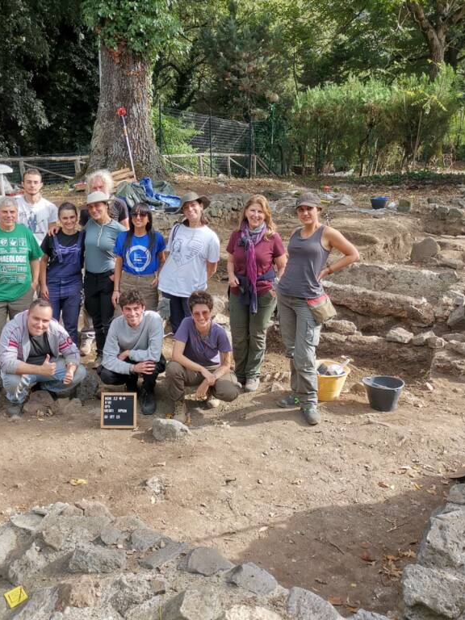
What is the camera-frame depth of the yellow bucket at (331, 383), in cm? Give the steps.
Edge pixels: (331, 359), (331, 401)
Actual size across the line of sight ≈ 36.6 cm
Size in pixels = 401 − 359 = 42 px
Focal length ≈ 610 px
Depth = focal length × actual size / size in pixels = 610 × 36.6 / 42 = 531.6 cm
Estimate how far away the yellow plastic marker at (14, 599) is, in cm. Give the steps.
Edge pixels: (5, 602), (26, 591)
Actual size across the line of sight ≈ 10.2 cm
Size in pixels = √((26 − 5)² + (602 − 591)²) = 24 px
Depth = focal length × actual size / size in pixels = 610 × 10.2 / 24 = 259.2 cm
